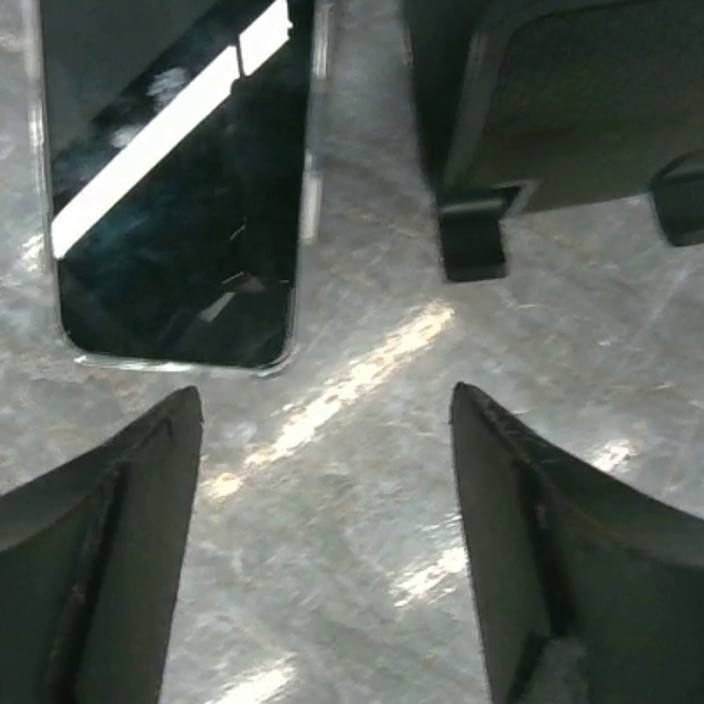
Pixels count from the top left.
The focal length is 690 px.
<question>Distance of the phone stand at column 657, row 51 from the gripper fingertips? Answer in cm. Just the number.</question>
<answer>9.1</answer>
